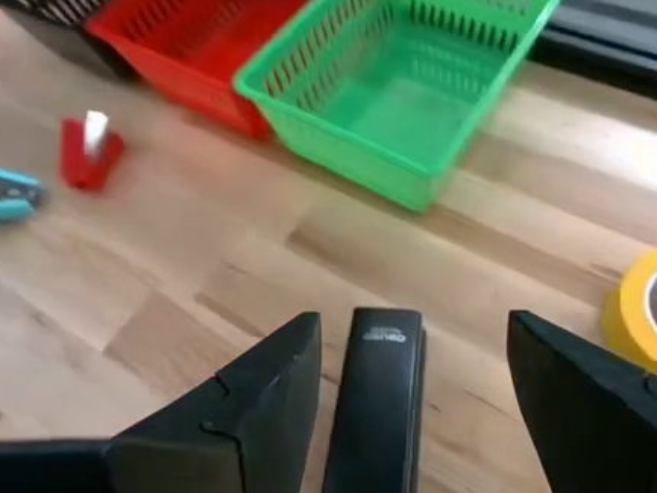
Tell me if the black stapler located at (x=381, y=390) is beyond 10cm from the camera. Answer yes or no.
Yes
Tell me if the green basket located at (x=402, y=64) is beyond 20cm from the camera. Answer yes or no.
Yes
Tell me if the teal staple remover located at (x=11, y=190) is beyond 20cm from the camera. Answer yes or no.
Yes
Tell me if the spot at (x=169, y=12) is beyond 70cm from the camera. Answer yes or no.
No
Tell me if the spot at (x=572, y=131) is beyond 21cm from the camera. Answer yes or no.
Yes
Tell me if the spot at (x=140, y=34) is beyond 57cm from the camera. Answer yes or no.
No
